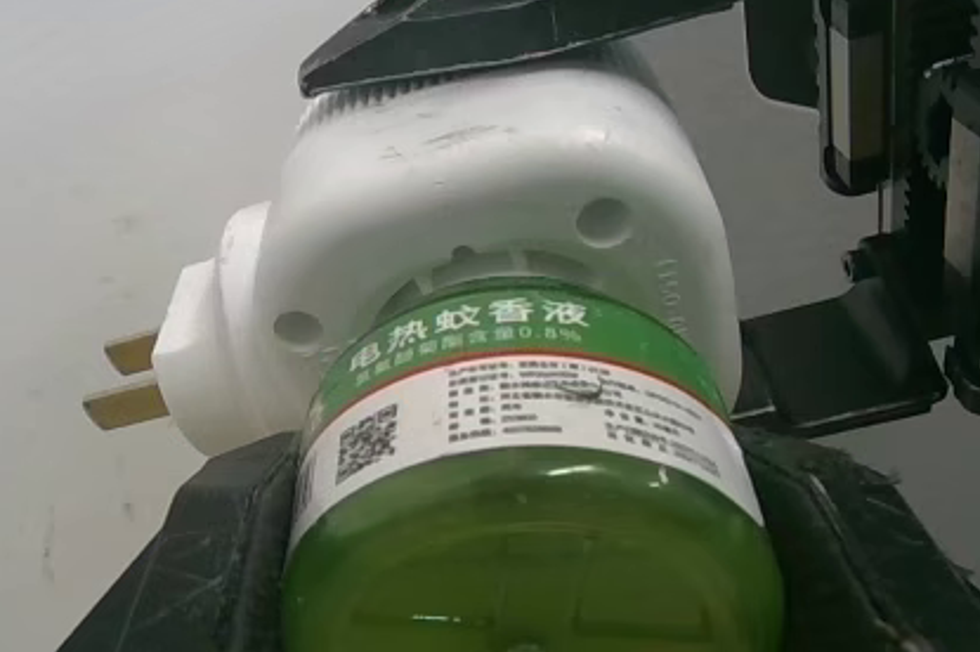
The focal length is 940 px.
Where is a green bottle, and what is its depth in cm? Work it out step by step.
Position in the image: (534, 577)
Endpoints: (294, 525), (761, 525)
Apparent span = 761 - 294 = 467 px
True span ≈ 3.7 cm
Distance = focal length × true span / apparent span = 940 × 3.7 / 467 = 7.4 cm
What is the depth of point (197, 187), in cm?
29.5
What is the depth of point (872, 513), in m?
0.072
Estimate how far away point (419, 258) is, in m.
0.093
